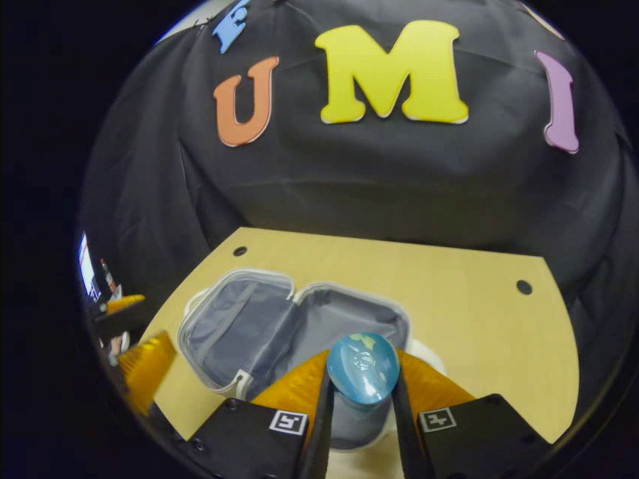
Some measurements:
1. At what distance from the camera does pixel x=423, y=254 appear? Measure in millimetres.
589 mm, roughly.
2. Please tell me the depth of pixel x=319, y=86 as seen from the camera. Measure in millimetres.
Roughly 531 mm from the viewpoint.
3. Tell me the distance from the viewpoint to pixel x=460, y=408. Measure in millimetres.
53 mm from the camera.
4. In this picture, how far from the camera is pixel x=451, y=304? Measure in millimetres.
It's about 433 mm away.
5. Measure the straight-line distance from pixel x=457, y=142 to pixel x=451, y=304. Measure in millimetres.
Around 431 mm, point to point.
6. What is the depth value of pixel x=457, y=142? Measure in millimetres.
Around 481 mm.
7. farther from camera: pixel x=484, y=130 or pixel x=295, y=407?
It's pixel x=484, y=130.
